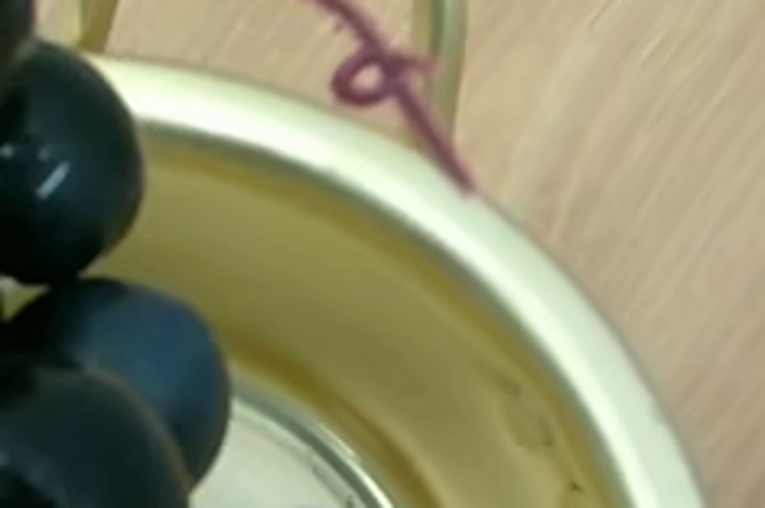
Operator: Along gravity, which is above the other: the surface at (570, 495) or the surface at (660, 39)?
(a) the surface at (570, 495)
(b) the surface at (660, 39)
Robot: a
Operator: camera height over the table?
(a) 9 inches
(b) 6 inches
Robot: a
